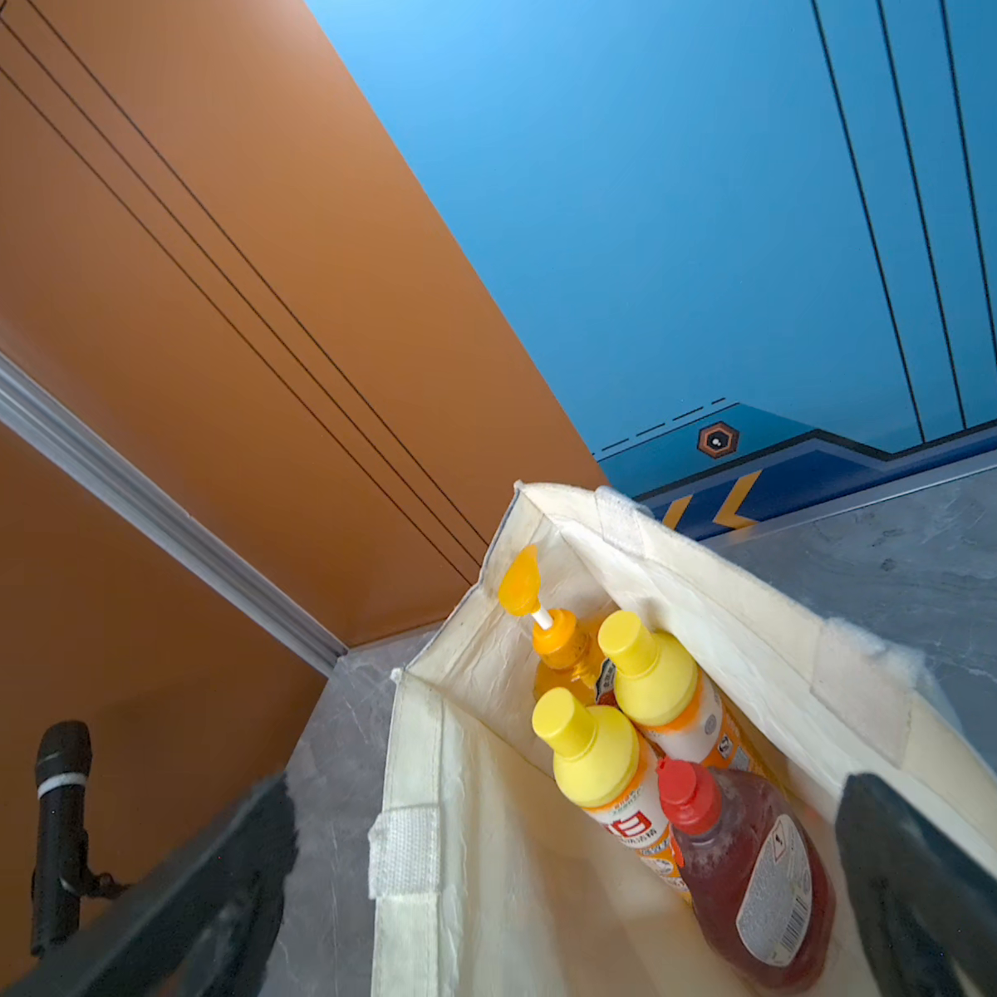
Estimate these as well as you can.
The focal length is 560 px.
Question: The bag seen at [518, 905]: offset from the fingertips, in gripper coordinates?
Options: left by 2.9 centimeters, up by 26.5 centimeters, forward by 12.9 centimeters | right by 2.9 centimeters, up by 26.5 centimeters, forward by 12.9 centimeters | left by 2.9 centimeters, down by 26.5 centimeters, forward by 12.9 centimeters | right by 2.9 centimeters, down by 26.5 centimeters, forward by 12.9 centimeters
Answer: left by 2.9 centimeters, down by 26.5 centimeters, forward by 12.9 centimeters

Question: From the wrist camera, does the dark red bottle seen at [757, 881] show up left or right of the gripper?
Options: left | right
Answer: right

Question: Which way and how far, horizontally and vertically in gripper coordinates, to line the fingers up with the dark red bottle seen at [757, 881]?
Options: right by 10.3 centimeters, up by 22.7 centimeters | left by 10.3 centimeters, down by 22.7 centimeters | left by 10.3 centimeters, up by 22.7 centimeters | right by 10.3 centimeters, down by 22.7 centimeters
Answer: right by 10.3 centimeters, down by 22.7 centimeters

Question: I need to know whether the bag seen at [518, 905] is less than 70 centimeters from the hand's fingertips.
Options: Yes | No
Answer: Yes

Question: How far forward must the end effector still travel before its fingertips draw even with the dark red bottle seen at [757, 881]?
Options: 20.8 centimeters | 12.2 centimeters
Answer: 12.2 centimeters

